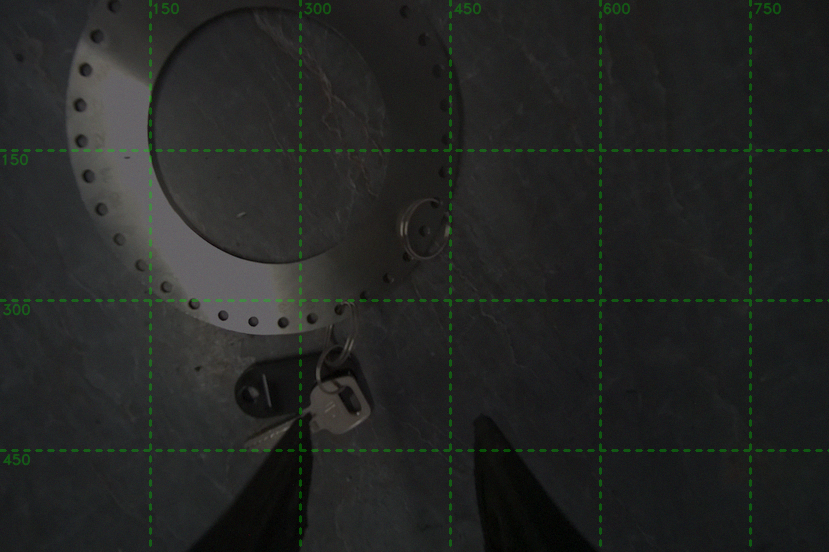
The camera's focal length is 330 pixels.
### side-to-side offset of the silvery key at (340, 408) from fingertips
left: 2.2 centimeters

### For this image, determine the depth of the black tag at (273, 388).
about 13.2 centimeters

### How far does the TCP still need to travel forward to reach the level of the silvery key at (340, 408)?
about 3.2 centimeters

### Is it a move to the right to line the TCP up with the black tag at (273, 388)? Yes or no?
no

